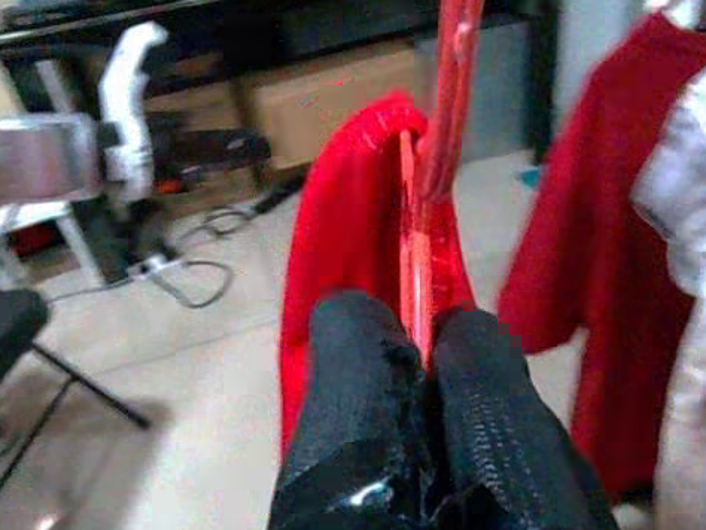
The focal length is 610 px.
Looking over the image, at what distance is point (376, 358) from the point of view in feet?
0.234

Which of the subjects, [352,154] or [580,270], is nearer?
[352,154]

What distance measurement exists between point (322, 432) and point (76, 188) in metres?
0.416

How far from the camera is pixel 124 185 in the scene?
0.435 metres

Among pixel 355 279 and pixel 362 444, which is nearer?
pixel 362 444

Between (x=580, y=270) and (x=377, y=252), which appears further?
(x=580, y=270)

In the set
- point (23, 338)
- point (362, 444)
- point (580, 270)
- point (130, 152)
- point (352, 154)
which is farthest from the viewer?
point (23, 338)

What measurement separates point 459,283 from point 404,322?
0.019 metres

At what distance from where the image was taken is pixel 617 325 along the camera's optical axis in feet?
1.955

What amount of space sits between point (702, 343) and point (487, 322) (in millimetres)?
375

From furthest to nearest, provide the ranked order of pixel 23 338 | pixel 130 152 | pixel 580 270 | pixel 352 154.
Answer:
1. pixel 23 338
2. pixel 580 270
3. pixel 130 152
4. pixel 352 154

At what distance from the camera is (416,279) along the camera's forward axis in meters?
0.099

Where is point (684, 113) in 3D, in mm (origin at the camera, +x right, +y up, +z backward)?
(214, 98, -387)

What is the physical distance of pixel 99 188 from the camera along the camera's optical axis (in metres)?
0.438

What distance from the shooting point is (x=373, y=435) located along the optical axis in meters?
0.061

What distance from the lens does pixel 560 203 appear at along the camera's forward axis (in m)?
0.534

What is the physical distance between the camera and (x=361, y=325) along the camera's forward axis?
7.9cm

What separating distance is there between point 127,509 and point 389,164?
45.32 inches

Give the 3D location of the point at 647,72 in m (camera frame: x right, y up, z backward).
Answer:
(0.240, 0.157, -0.489)

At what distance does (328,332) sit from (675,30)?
51.0 centimetres

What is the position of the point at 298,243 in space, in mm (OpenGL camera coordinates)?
(-15, 6, -162)

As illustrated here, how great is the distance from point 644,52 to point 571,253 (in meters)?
0.181

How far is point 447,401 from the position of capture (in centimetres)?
7.1
